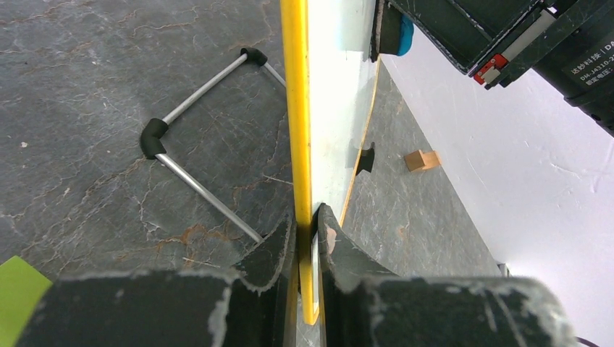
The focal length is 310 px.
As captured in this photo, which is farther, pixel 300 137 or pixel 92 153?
pixel 92 153

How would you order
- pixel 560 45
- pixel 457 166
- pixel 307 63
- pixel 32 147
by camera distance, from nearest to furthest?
pixel 307 63, pixel 32 147, pixel 560 45, pixel 457 166

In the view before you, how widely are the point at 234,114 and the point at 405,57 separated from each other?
0.433 m

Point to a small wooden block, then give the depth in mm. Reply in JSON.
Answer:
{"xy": [421, 160], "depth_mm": 452}

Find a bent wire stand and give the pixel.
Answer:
[211,196]

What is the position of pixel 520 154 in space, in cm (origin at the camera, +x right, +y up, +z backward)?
(36.4, 3.5, -54.0)

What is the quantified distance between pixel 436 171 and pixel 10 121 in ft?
1.764

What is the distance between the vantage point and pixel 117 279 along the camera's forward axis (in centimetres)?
3.4

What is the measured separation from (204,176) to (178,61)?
9.0 centimetres

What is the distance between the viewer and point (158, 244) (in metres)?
0.170

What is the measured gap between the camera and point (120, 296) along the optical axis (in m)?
0.032

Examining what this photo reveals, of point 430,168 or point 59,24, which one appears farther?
point 430,168

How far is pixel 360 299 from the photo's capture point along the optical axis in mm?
33

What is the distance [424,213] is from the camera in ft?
1.443

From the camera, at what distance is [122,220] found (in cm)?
16.2

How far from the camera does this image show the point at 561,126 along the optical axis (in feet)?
1.633

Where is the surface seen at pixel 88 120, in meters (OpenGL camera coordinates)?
(-0.121, 0.029, -0.167)

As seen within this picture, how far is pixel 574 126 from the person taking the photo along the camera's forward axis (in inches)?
19.29

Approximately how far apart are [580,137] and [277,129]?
50.4cm
